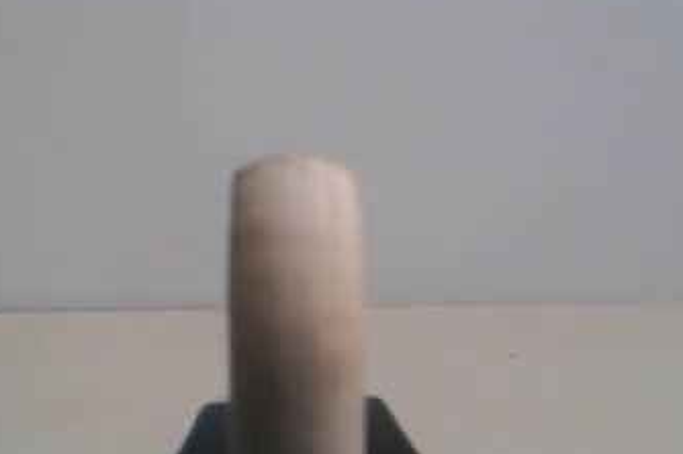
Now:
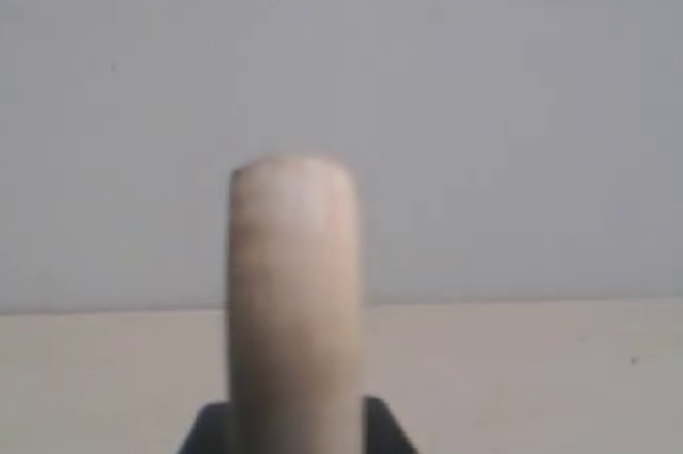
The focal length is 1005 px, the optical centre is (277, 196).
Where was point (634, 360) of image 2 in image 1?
[520, 357]
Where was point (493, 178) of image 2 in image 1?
[401, 195]
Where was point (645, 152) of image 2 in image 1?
[531, 176]
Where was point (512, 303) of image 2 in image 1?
[413, 308]
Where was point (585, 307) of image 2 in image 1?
[477, 313]
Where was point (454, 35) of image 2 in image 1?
[373, 66]
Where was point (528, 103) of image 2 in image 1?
[434, 128]
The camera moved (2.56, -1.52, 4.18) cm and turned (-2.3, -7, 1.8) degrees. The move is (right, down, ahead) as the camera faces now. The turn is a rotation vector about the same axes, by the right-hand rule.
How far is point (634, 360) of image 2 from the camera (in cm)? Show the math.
Same point in image 1: (520, 357)
Lens distortion: small
With the camera's turn undone = (520, 357) rotated by (2.3, 7, -1.8) degrees = (657, 311)
Parallax in y = 311 - 360 = -49 px
Pixels from centre = 311 - 196 = 115 px
Depth = (focal length × move down - pixels from centre × move ahead) / parallax = (1005 × (-1.52) - 115 × 4.18) / (-49) = (-1527.6 - 480.7) / (-49) = -2008.3 / (-49) = 41.0 cm
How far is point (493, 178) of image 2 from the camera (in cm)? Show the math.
Same point in image 1: (401, 195)
Lens distortion: small
With the camera's turn undone = (401, 195) rotated by (2.3, 7, -1.8) degrees = (528, 148)
Parallax in x = 528 - 493 = 35 px
Pixels from centre = 528 - 277 = 251 px
Depth = (focal length × move right - pixels from centre × move ahead) / parallax = (1005 × 2.56 - 251 × 4.18) / 35 = (2572.8 - 1049.18) / 35 = 1523.62 / 35 = 43.5 cm
